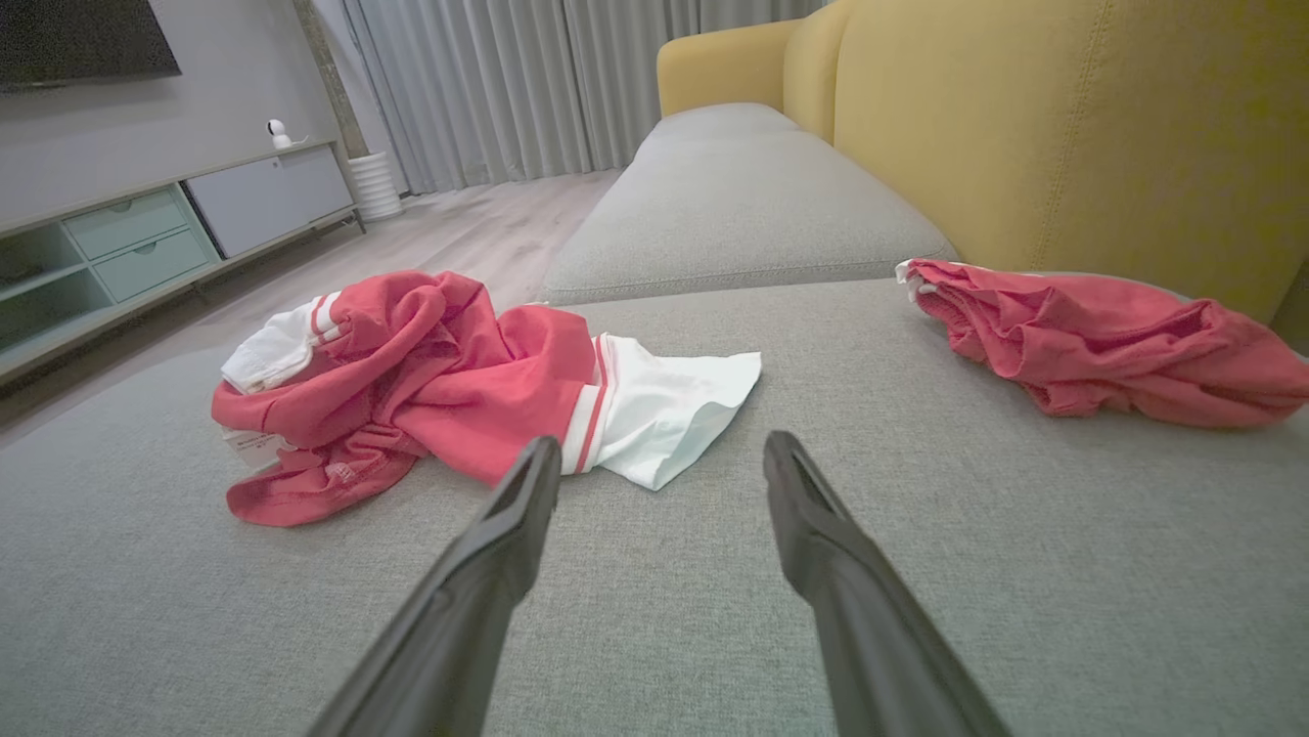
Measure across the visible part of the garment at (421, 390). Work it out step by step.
True span ~ 30.0 cm
Edges: (212, 412), (758, 357)
Span in pixels = sqrt((758 - 212)**2 + (412 - 357)**2) = 549 px
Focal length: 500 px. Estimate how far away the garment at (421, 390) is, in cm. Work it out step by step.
Depth = focal length * true span / span in pixels = 500 * 30.0 / 549 = 27.3 cm
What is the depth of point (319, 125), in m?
2.92
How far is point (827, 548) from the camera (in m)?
0.08
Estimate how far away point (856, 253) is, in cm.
59.9
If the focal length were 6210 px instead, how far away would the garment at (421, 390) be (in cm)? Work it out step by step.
Depth = focal length * true span / span in pixels = 6210 * 30.0 / 549 = 339.3 cm
